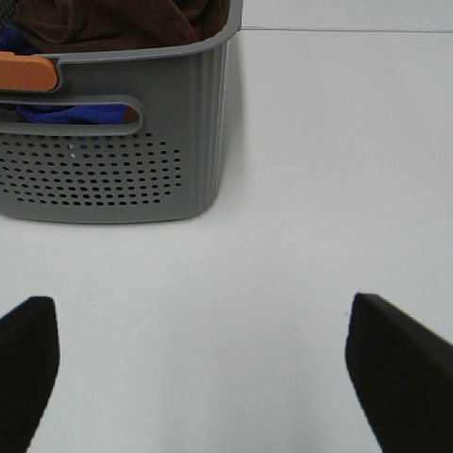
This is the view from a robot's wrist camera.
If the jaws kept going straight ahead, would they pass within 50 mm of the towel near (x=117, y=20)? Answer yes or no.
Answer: No.
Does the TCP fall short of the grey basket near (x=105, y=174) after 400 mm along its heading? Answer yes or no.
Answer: No.
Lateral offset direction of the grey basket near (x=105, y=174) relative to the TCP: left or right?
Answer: left
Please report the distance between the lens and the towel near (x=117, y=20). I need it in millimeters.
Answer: 496
